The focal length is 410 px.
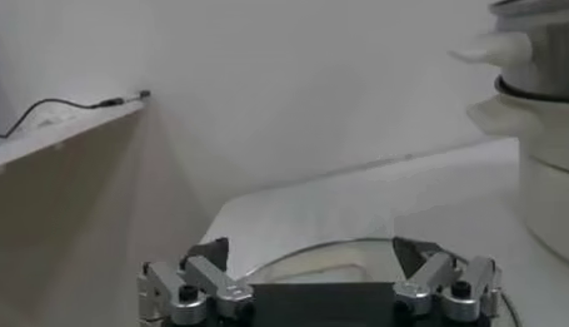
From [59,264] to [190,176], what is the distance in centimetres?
36.7

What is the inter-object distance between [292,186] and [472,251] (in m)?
0.354

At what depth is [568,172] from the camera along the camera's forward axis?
308mm

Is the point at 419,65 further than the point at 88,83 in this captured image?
No

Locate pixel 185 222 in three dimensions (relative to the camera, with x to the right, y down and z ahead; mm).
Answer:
(-188, 111, 789)

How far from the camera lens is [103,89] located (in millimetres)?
728

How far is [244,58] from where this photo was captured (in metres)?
0.675

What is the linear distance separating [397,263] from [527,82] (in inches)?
7.97

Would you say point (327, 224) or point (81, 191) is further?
point (81, 191)

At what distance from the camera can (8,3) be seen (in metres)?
0.704

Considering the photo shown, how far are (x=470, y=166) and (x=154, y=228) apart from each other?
1.890 ft

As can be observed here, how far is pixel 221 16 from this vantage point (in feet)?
2.164

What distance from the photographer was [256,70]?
67.9 cm

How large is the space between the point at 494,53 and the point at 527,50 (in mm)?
22

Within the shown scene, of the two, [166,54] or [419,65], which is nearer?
[419,65]

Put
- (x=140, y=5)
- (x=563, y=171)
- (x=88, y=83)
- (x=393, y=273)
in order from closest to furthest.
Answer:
(x=563, y=171)
(x=393, y=273)
(x=140, y=5)
(x=88, y=83)

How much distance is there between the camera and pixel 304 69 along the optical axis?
2.190ft

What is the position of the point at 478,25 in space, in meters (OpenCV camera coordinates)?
(0.296, -0.209, 0.611)

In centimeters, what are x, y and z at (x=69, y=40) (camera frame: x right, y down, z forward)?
(-37.5, -21.3, 70.9)

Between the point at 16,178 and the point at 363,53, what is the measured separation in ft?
2.308

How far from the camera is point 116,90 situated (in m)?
0.725

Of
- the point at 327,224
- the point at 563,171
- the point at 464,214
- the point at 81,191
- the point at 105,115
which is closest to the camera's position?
the point at 563,171

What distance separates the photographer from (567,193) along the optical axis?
0.309 meters
